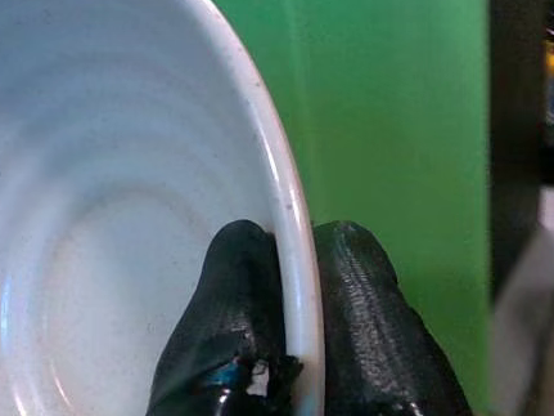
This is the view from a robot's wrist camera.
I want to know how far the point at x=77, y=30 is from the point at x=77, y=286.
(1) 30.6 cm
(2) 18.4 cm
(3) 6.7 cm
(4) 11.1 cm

(3)

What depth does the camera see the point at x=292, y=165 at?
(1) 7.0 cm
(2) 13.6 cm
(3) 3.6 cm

(1)

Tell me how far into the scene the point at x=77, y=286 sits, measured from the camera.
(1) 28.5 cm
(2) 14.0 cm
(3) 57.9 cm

(2)

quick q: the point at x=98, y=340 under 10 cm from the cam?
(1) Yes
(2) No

(2)

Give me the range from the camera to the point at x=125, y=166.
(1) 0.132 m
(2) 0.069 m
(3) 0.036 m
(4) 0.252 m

(1)

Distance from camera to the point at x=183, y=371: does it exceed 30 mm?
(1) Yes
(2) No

(1)

